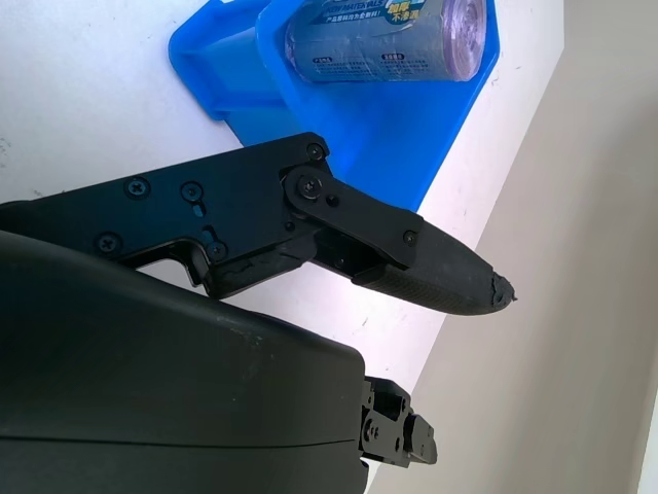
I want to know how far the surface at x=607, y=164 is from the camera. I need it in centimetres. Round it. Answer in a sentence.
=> The surface at x=607, y=164 has a depth from the camera of 72 centimetres.
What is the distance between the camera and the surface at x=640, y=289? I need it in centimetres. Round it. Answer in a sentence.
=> Relative to the camera, the surface at x=640, y=289 sits at a depth of 63 centimetres.
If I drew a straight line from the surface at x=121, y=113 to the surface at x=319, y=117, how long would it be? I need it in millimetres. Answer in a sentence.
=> The surface at x=121, y=113 and the surface at x=319, y=117 sit about 138 millimetres from each other.
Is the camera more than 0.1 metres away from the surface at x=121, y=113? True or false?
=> True
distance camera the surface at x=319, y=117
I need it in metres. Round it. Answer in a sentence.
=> The z-distance from the camera to the surface at x=319, y=117 is 0.29 metres.
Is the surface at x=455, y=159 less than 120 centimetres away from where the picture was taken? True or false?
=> True
